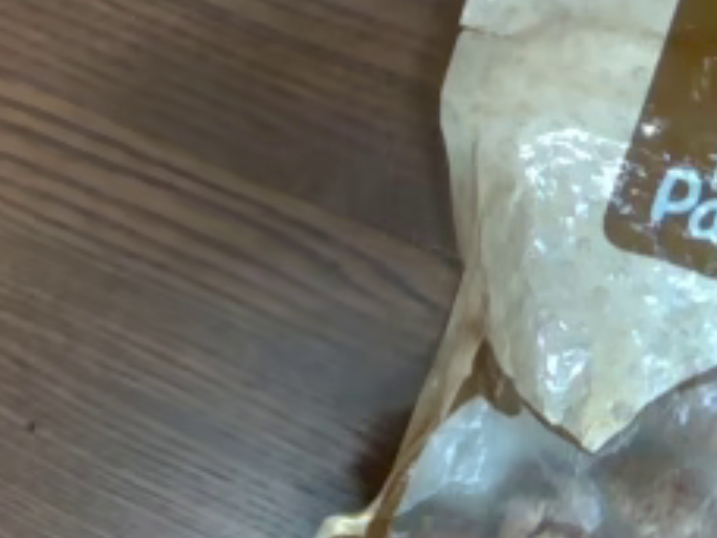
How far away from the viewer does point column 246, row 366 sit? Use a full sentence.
The depth of point column 246, row 366 is 28.9 cm.
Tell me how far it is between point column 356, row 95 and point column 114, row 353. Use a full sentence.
Between point column 356, row 95 and point column 114, row 353, the distance is 10.3 cm.
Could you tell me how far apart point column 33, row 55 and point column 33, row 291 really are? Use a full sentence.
As the crow flies, point column 33, row 55 to point column 33, row 291 is 6.8 cm.
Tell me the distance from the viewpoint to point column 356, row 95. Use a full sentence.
Point column 356, row 95 appears at a camera distance of 26.7 cm.
